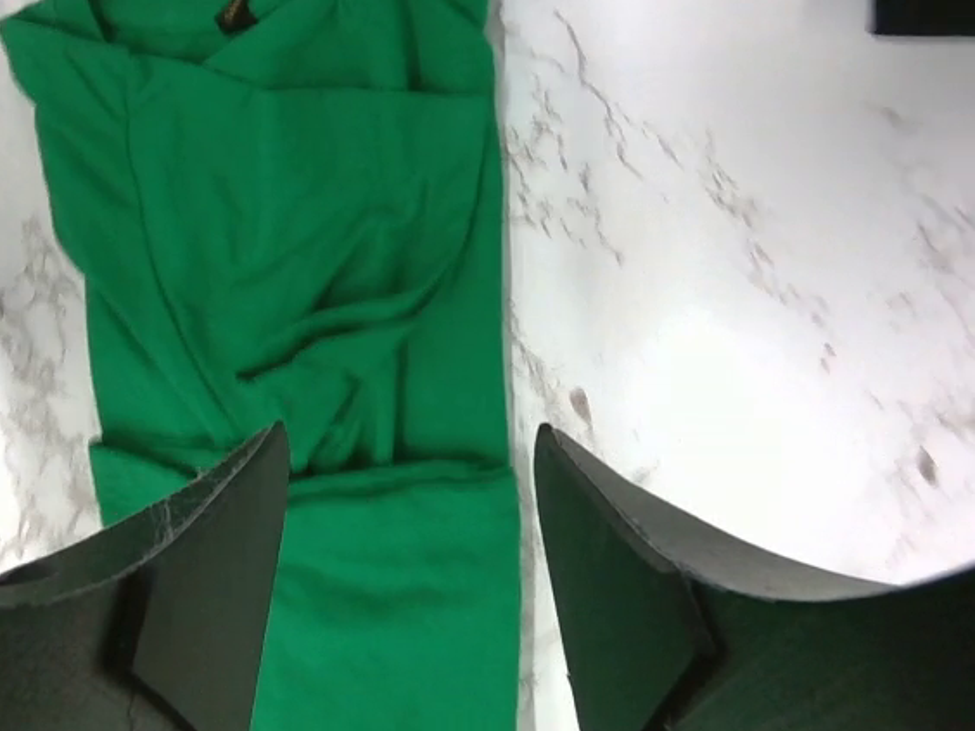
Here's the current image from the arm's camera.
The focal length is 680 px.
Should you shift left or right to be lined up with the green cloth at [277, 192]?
left

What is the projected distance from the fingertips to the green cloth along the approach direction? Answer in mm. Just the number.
159

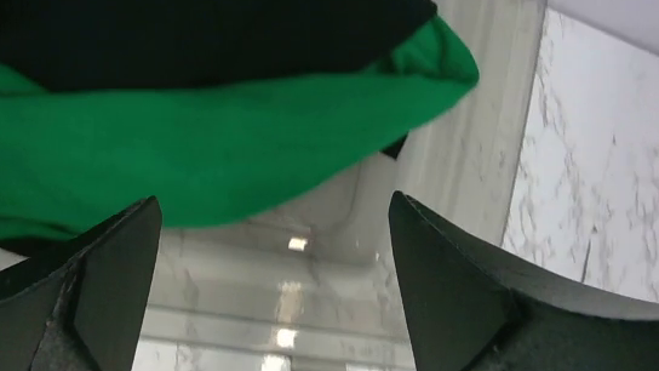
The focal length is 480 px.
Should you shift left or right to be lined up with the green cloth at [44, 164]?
left

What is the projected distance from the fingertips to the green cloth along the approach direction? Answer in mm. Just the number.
93

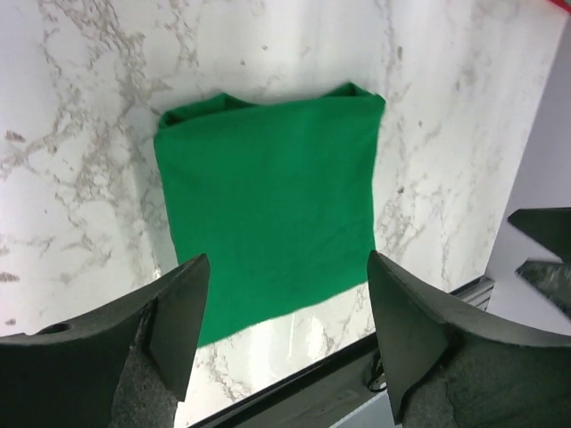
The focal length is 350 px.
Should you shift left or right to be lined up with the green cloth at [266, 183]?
left

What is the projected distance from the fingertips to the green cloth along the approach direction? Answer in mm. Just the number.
117

